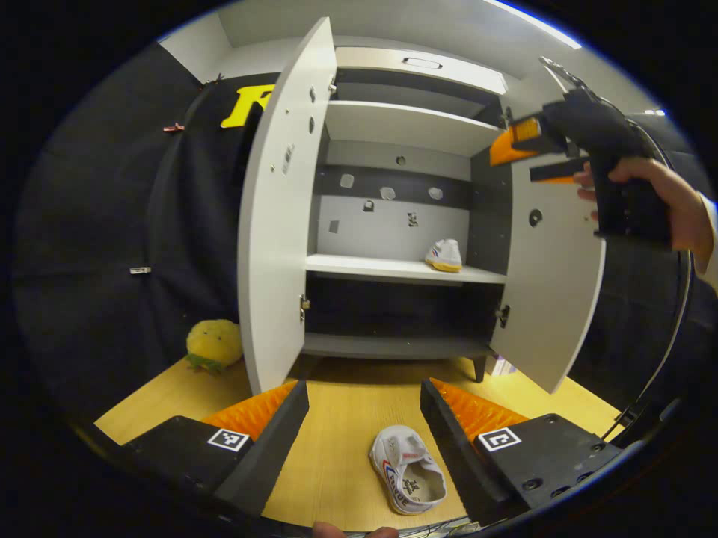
[request] Along the viewing direction, how far away is the wooden floor near (342,441)?
A) 33.0 cm B) 61.6 cm
[reply] A) 33.0 cm
[request] How far into the scene is the shoe cabinet near (402,127), counting from the camera?
A) 55.2 cm B) 106.1 cm C) 28.7 cm
[reply] A) 55.2 cm
[request] So which is further, the surface at (396,220) or the surface at (399,341)?
A) the surface at (396,220) B) the surface at (399,341)
[reply] A) the surface at (396,220)
[request] what's the real distance the yellow plush toy near (214,344) to the surface at (396,220)
A) 68.0 cm B) 142.8 cm C) 32.4 cm D) 15.4 cm
[reply] A) 68.0 cm
[request] Tell me the distance from the camera to the yellow plush toy near (214,344).
A) 25.8 cm B) 52.3 cm C) 214.8 cm D) 105.9 cm
[reply] B) 52.3 cm
[request] depth check: the surface at (295,276) vs the surface at (505,370), which is farther
A) the surface at (505,370) B) the surface at (295,276)
[reply] A) the surface at (505,370)
